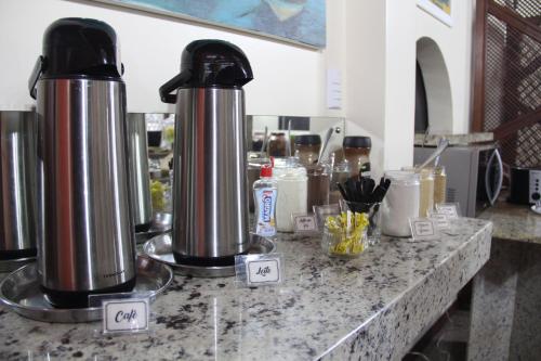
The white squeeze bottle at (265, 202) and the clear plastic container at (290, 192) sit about 11 cm from each other.
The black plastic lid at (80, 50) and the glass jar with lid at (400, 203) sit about 71 cm from each other.
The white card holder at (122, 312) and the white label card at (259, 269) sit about 23 cm from each other.
